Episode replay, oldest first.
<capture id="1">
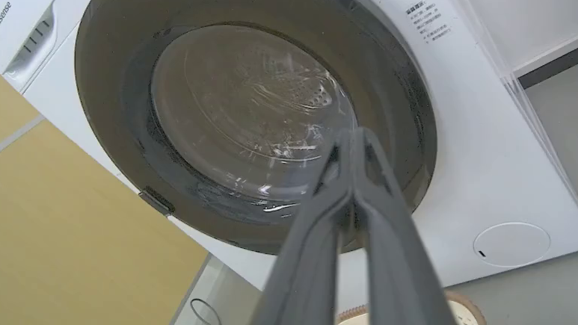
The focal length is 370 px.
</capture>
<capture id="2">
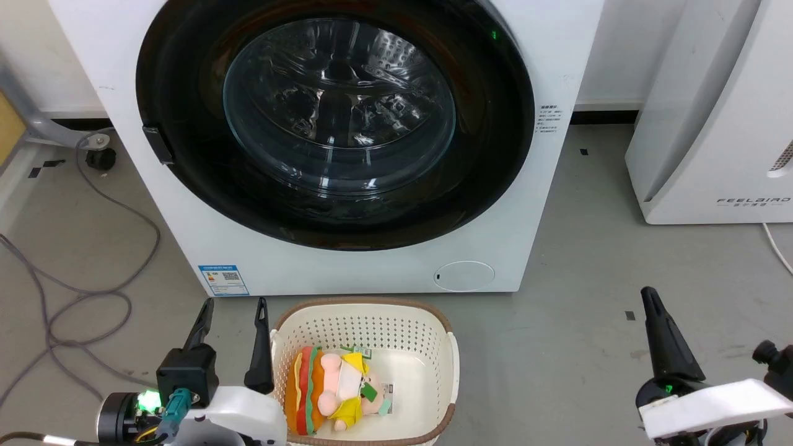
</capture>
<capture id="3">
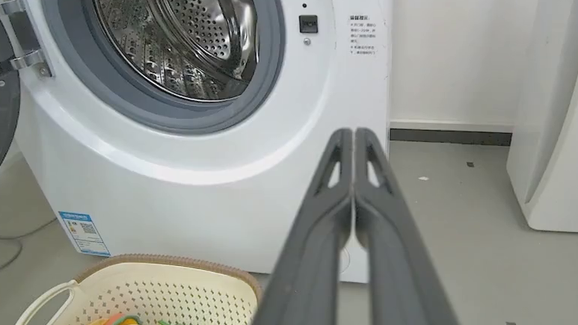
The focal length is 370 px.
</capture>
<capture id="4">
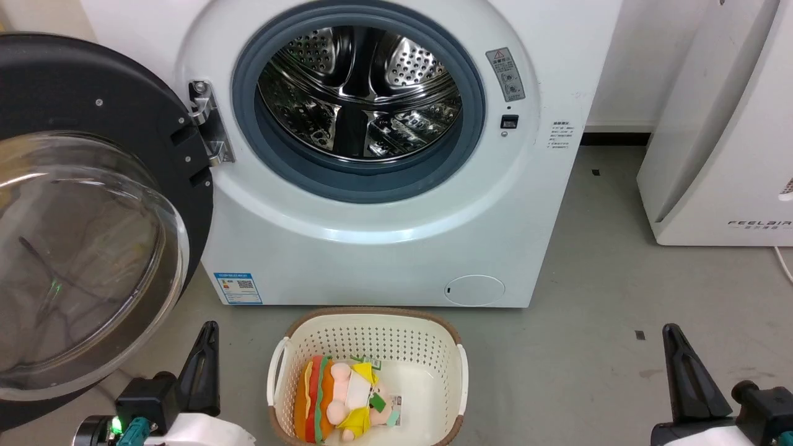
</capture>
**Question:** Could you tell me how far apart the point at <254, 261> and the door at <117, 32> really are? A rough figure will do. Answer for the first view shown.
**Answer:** 48cm

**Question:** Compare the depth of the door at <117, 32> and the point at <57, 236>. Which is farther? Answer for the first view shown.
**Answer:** the point at <57, 236>

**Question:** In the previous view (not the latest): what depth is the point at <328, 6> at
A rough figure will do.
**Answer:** 41cm

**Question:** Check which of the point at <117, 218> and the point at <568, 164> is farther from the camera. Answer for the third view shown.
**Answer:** the point at <117, 218>

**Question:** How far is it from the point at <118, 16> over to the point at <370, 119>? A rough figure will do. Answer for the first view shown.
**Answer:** 31cm

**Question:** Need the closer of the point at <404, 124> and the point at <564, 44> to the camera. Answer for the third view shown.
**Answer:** the point at <564, 44>

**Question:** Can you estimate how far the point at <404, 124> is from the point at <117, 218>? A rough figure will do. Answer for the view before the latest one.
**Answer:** 72cm

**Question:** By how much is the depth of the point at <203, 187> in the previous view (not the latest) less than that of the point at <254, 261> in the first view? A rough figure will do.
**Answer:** 14cm

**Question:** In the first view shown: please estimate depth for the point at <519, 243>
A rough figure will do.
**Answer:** 54cm

